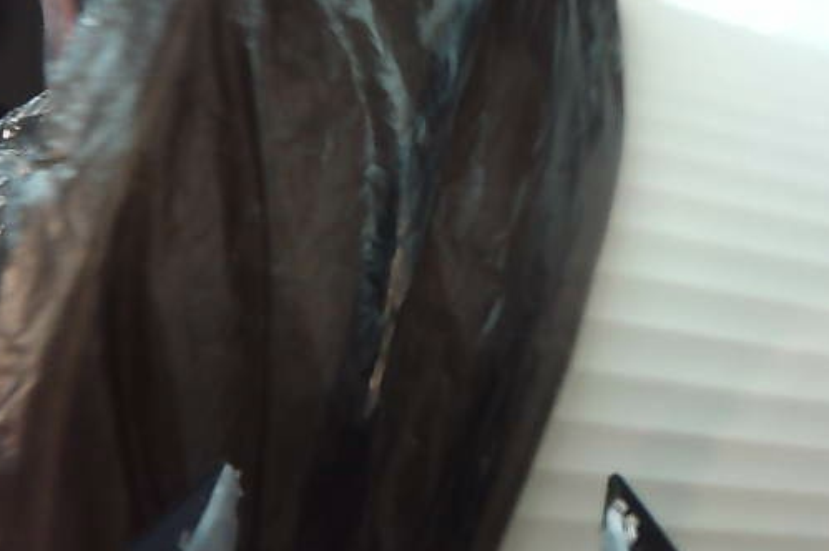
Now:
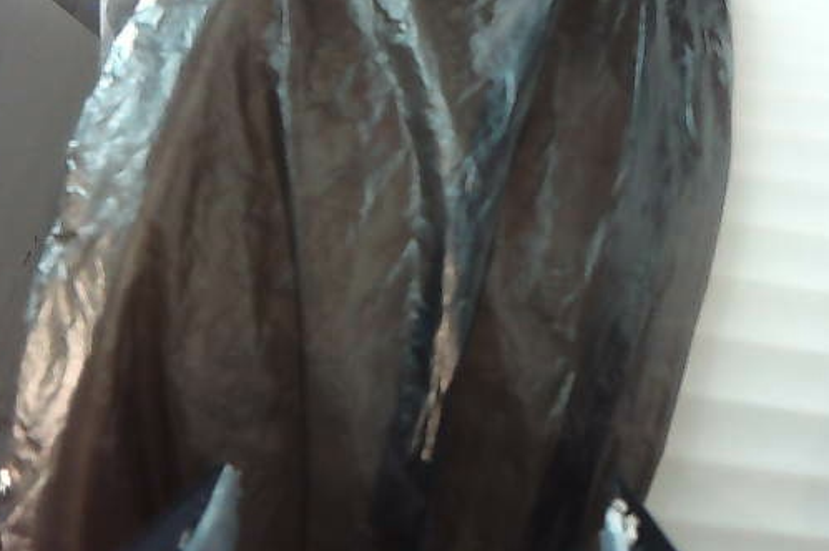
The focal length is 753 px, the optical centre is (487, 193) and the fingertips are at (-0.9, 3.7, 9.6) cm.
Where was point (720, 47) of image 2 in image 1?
[615, 45]
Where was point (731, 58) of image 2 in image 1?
[622, 55]
